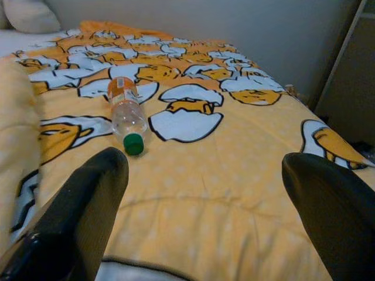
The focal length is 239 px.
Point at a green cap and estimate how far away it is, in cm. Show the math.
Position in the image: (133, 144)
Opposite edges: (130, 133), (136, 154)
Size in pixels = √((136 - 130)² + (154 - 133)²) = 22 px
Physical size ≈ 2.9 cm
Depth = focal length × physical size / size in pixels = 239 × 2.9 / 22 = 31.5 cm
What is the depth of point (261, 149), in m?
0.358
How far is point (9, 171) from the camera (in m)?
0.249
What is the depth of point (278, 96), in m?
0.549
